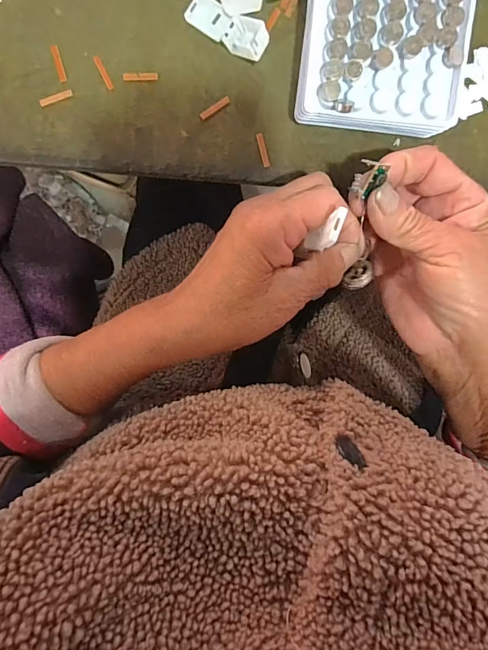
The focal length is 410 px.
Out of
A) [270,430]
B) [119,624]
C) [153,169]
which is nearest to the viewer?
[119,624]

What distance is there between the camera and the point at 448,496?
0.175 meters

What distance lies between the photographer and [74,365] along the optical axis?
255 millimetres

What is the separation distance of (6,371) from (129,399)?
0.365ft

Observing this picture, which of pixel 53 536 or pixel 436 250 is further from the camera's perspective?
pixel 436 250

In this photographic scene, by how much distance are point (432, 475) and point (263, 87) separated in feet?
0.834

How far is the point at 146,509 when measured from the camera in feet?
0.566

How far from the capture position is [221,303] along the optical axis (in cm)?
22.3

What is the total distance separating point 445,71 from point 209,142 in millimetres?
151

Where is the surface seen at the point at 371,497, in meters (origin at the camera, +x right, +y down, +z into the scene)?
(0.052, 0.071, 0.167)

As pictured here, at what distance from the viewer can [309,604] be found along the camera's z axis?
162 mm

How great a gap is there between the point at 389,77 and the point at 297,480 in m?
0.237

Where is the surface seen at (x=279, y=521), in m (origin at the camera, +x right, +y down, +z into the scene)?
(0.015, 0.085, 0.176)

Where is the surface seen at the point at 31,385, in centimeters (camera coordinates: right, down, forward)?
(-13.2, 3.8, 25.5)

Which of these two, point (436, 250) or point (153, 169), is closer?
point (436, 250)

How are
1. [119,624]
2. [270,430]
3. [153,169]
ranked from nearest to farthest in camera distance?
[119,624], [270,430], [153,169]

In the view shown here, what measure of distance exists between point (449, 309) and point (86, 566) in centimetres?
21.3

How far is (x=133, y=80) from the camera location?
27.0cm

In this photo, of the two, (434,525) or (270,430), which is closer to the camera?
(434,525)

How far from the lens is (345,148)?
28.2cm

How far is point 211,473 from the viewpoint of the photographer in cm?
17.5

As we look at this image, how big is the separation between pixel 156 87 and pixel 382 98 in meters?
0.146

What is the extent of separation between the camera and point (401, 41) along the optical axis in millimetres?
241
